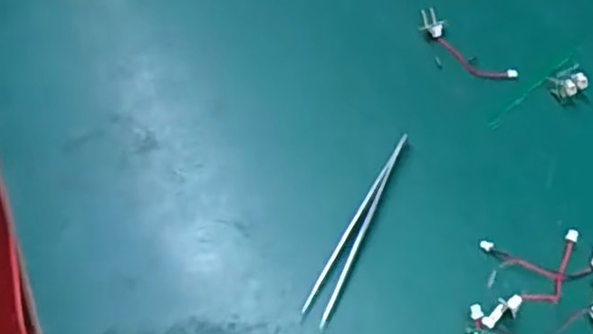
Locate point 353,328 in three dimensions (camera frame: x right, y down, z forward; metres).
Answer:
(0.024, 0.067, 0.291)

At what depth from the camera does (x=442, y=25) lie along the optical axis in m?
0.39

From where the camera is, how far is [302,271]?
30.6 centimetres

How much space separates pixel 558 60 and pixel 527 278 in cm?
13.6

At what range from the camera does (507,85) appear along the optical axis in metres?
0.37

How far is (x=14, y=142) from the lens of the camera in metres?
0.36

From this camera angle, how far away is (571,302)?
29.2 centimetres

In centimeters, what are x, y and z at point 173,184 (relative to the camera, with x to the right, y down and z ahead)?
(-5.9, 0.8, 34.7)

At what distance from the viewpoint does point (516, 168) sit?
0.34 meters

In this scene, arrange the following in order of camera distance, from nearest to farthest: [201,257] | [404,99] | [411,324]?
[411,324] < [201,257] < [404,99]

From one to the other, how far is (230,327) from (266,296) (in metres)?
0.02

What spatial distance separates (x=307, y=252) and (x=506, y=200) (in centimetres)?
9.8

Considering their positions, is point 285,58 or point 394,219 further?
point 285,58

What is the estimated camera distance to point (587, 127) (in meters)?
0.35

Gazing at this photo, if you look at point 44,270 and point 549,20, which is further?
point 549,20

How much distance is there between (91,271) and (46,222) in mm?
37

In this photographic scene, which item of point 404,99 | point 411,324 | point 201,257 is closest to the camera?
point 411,324

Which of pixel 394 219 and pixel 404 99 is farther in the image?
pixel 404 99

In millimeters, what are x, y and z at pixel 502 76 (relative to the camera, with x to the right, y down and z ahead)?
(110, -48, 369)

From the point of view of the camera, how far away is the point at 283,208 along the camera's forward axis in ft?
1.08

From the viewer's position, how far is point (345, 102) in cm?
37.2

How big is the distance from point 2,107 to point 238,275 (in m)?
0.16

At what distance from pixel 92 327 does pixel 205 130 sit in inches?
4.50
